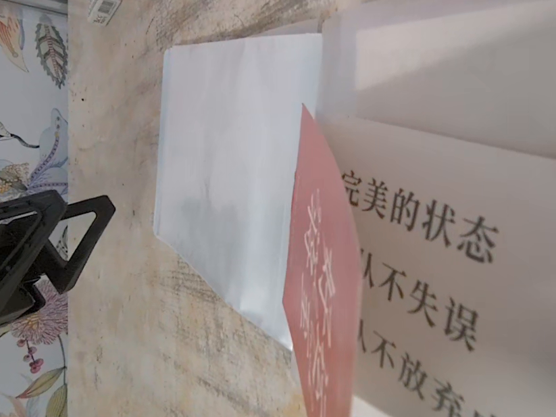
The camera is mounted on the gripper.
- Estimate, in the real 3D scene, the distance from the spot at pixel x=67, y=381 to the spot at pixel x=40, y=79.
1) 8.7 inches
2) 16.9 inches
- 2) 16.9 inches
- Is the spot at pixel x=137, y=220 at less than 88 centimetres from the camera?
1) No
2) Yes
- 2) Yes
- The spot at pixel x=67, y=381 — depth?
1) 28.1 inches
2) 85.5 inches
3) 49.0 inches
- 1) 28.1 inches
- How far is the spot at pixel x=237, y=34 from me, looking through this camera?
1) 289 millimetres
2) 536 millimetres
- 1) 289 millimetres
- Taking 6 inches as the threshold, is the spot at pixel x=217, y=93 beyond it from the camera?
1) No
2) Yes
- 2) Yes
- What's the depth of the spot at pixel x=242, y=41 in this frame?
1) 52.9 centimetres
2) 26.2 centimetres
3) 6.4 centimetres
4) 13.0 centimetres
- 2) 26.2 centimetres
